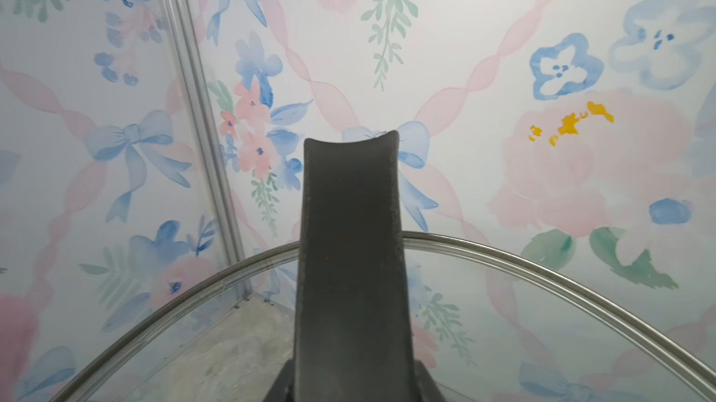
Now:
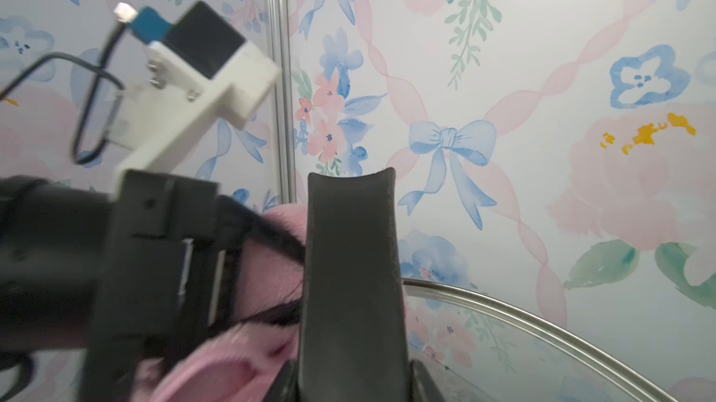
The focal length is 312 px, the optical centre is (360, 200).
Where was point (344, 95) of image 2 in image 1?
[268, 105]
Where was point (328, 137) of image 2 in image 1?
[259, 151]
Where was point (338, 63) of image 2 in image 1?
[255, 70]
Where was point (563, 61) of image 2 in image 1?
[484, 55]
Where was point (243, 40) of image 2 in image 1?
moved
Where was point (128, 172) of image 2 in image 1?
moved
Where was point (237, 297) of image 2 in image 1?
moved
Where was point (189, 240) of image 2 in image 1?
moved
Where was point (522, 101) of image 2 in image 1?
[450, 99]
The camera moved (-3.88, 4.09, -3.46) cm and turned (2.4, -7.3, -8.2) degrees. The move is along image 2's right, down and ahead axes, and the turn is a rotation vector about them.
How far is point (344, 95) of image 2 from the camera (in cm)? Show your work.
In image 1: (268, 105)
Lens distortion: small, but non-square pixels can throw off triangulation
Depth ≈ 63.4 cm
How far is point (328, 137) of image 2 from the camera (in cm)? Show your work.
In image 1: (259, 151)
Lens distortion: small
Without the rotation = (259, 151) rotated by (-2.4, 7.3, 8.2) degrees = (308, 155)
Shift in x = 308 − 328 = -20 px
Pixels from centre = 308 − 360 = -52 px
Depth = (focal length × move right − pixels from centre × move ahead) / shift = (312 × (-3.88) − (-52) × (-3.46)) / (-20) = (-1210.56 − 179.92) / (-20) = -1390.48 / (-20) = 69.5 cm
